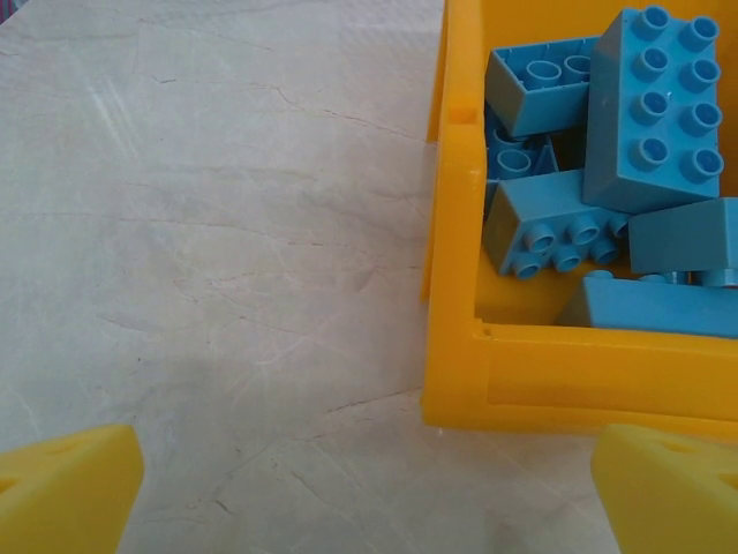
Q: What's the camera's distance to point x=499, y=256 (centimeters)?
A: Point x=499, y=256 sits about 16.5 cm away.
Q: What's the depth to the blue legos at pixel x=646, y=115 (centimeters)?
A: Somewhere near 13.4 cm.
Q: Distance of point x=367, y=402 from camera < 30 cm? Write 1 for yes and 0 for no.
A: 1
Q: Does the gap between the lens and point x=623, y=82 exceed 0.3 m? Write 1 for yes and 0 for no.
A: 0
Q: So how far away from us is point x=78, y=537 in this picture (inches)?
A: Its depth is about 2.9 in.
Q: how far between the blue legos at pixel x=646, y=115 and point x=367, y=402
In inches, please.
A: I get 4.8 in.
